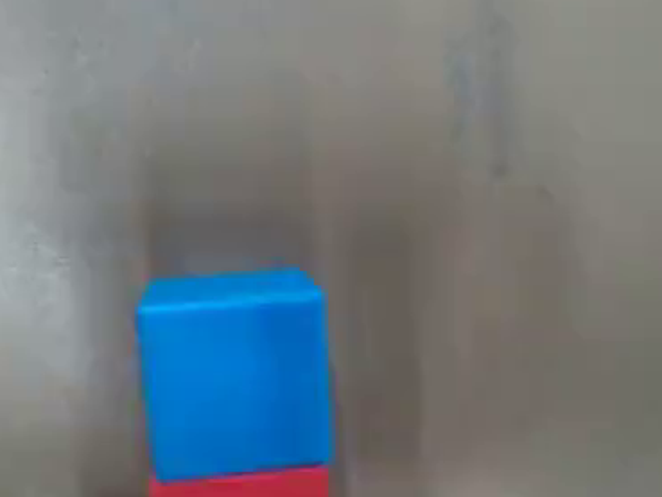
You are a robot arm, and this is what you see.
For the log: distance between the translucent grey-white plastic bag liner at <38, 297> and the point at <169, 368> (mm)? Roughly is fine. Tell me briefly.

This photo doesn't show any translucent grey-white plastic bag liner.

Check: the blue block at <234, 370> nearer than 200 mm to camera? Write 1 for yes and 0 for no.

1

